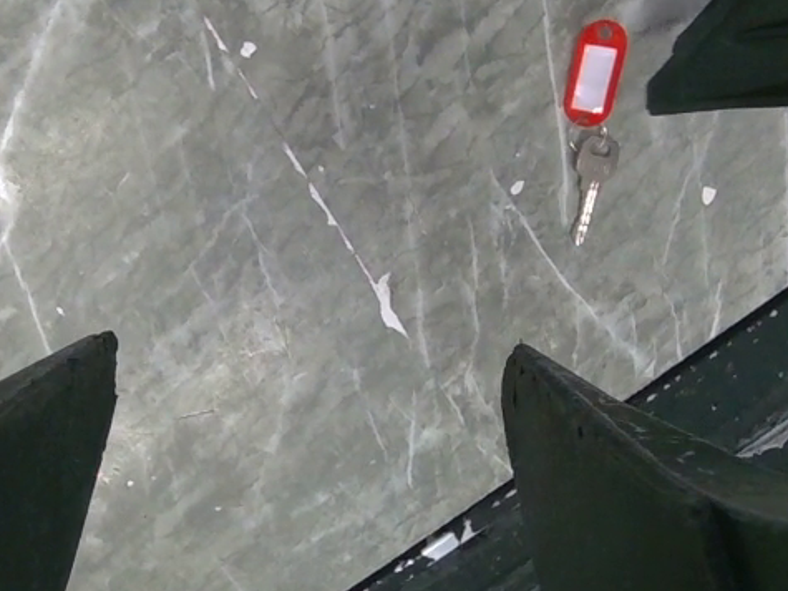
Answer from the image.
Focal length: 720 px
[request] Would tapping the small red plastic tag at [599, 53] from the right move it closer to the middle of the image?
[reply] Yes
[request] Which way, left or right, is the correct direction to pan the camera to centre the small red plastic tag at [599, 53]?
[reply] Right
[request] If you guide a person sharing the camera's view toward the silver key at [599, 150] by clock directions, with 12 straight ahead, is it closer to 3 o'clock or 9 o'clock?
[reply] 3 o'clock
